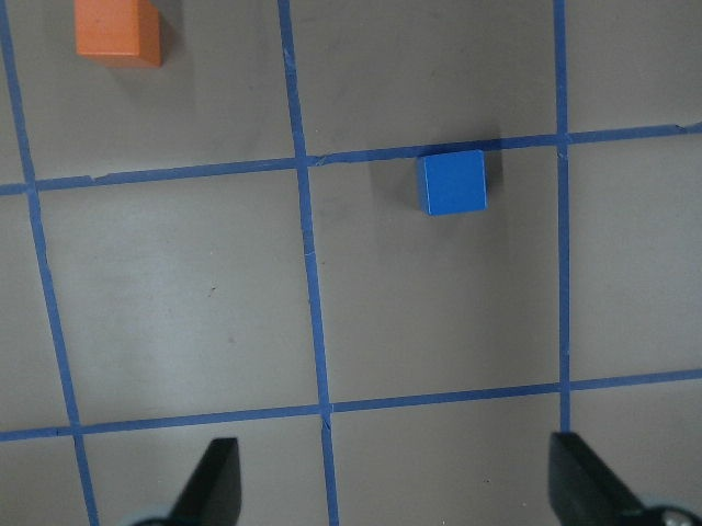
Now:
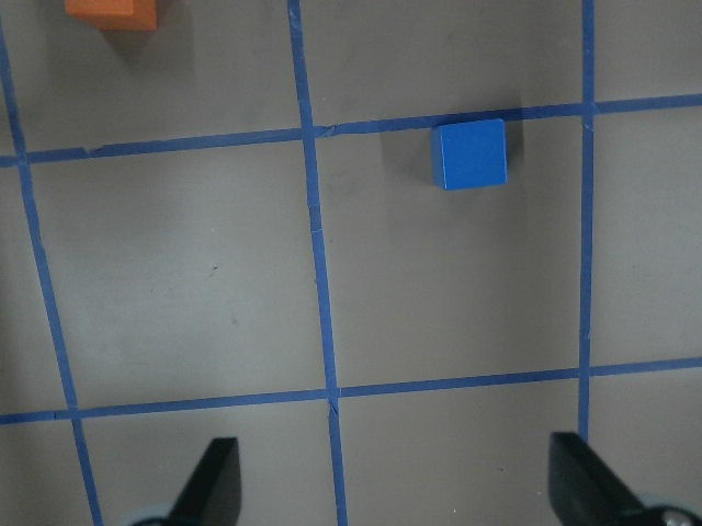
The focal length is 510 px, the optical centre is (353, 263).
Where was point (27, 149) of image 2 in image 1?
[36, 177]
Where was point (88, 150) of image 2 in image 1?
[93, 178]
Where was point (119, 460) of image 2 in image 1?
[118, 476]
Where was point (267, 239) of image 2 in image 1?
[262, 261]
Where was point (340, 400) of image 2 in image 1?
[332, 415]
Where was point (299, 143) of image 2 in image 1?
[294, 171]
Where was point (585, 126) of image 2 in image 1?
[560, 155]
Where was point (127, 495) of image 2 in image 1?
[126, 510]
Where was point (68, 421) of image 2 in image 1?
[70, 437]
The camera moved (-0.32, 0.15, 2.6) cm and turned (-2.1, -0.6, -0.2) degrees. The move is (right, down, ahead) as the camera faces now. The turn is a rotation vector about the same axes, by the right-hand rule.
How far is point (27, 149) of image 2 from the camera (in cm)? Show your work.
In image 1: (36, 177)
Lens distortion: small
Corrected for the turn = (36, 177) rotated by (2.1, 0.6, 0.2) degrees = (42, 157)
Parallax in x = 42 - 27 = 15 px
Pixels from centre = 42 - 353 = -311 px
Depth = (focal length × move right - pixels from centre × move ahead) / parallax = (510 × (-0.32) - (-311) × 2.6) / 15 = (-163.2 - (-808.6)) / 15 = 645.4 / 15 = 43.0 cm
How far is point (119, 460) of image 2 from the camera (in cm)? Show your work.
In image 1: (118, 476)
Lens distortion: small
Corrected for the turn = (118, 476) rotated by (2.1, 0.6, 0.2) degrees = (127, 453)
Parallax in x = 127 - 119 = 8 px, too small to triangulate
Depth ≈ 49.3 cm
